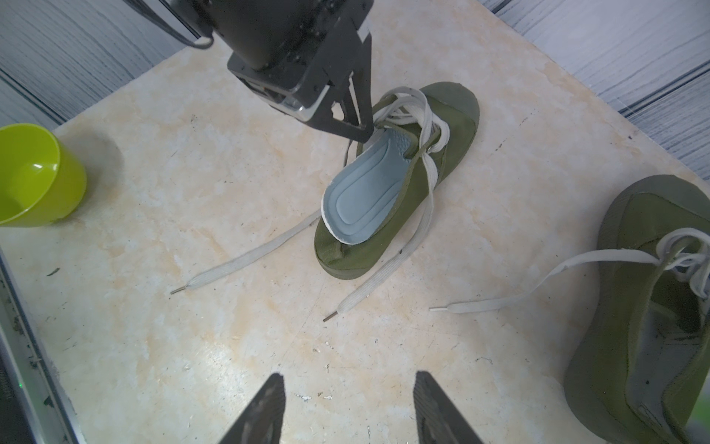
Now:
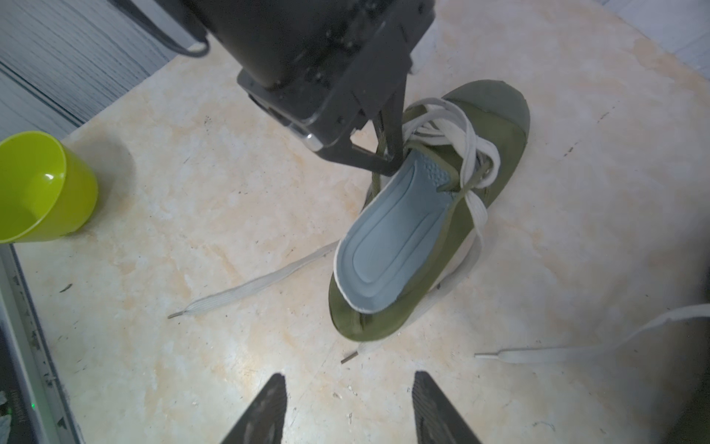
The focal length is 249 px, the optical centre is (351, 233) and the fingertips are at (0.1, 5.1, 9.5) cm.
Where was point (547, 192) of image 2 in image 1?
[483, 178]
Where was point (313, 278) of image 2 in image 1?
[294, 253]
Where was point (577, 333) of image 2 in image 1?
[507, 287]
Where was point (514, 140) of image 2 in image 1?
[465, 128]
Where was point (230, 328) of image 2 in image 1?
[219, 300]
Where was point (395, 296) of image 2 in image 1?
[368, 235]
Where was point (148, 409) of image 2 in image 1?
[140, 377]
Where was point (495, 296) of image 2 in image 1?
[444, 261]
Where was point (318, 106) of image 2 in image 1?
[299, 78]
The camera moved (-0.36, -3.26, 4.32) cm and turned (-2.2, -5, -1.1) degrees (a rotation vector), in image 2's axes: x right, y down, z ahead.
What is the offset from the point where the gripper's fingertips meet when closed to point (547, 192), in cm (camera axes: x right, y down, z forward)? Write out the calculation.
Match in image 1: (483, 178)
Lens distortion: small
Corrected for the turn = (483, 178) rotated by (2.2, 5, 1.1) degrees = (515, 168)
Disparity in x = 515 - 547 = -32 px
Pixels from centre = 515 - 351 = 164 px
Depth = (focal length · move right - pixels from centre · move ahead) / disparity = (249 · (-0.36) - 164 · 4.32) / (-32) = (-89.64 - 708.48) / (-32) = -798.12 / (-32) = 24.9 cm
Right of the camera ≈ 19.6 cm
Down from the camera ≈ -3.9 cm
From the fingertips = (right, down, depth) - fingertips = (19.6, -3.9, 24.9) - (0.1, 5.1, 9.5) = (19.5, -9.0, 15.4) cm
If I closed now, would that point be between the fingertips? no
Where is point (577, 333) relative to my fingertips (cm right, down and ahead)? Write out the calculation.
Match in image 1: (507, 287)
Lens distortion: small
Corrected for the turn = (507, 287) rotated by (2.2, 5, 1.1) degrees = (537, 283)
Disparity in y = 283 - 333 = -50 px
Pixels from centre = 283 - 233 = 50 px
Depth = (focal length · move down - pixels from centre · move ahead) / disparity = (249 · (-3.26) - 50 · 4.32) / (-50) = (-811.74 - 216) / (-50) = -1027.74 / (-50) = 20.6 cm
Right of the camera ≈ 18.7 cm
Down from the camera ≈ 7.7 cm
From the fingertips = (right, down, depth) - fingertips = (18.7, 7.7, 20.6) - (0.1, 5.1, 9.5) = (18.6, 2.6, 11.1) cm
If I closed now, would that point be between the fingertips? no
